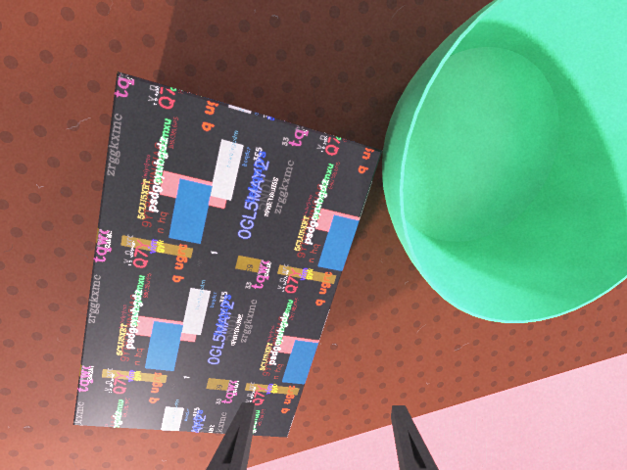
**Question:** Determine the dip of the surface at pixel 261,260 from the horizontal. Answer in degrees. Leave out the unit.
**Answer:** 0

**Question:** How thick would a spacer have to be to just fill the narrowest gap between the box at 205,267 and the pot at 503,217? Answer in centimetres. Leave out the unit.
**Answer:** 0.6

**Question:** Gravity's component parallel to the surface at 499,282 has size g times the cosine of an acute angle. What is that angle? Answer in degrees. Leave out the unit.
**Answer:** 16

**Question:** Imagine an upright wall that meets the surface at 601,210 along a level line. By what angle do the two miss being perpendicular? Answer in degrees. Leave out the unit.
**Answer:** 74

